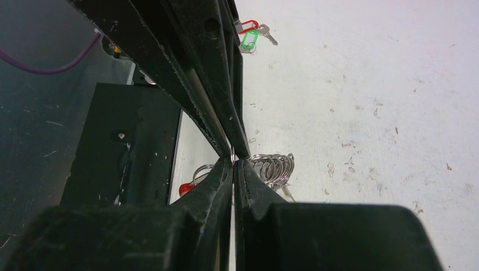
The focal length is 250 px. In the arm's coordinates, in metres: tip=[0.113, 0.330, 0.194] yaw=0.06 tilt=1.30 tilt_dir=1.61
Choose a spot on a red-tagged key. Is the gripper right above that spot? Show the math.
Red-tagged key: at (250, 25)
Where the gripper would land: (224, 209)
Error right in the image ≈ 0.042 m
Error up in the image ≈ 0.333 m
Image right, in the arm's axes = (cos(yaw), sin(yaw)) = (cos(0.06), sin(0.06)) = (0.998, 0.060)
Image up, in the arm's axes = (-sin(yaw), cos(yaw)) = (-0.060, 0.998)
Move = error right × image right + error up × image up = 0.042 × (0.998, 0.060) + 0.333 × (-0.060, 0.998) = (0.022, 0.335) m
Target = tip + move = (0.113, 0.330) + (0.022, 0.335) = (0.135, 0.665) m
Distance to move = √(0.022² + 0.335²) = 0.336 m
Lined up (within 0.02 m)? 0.336 ≥ 0.02, so no
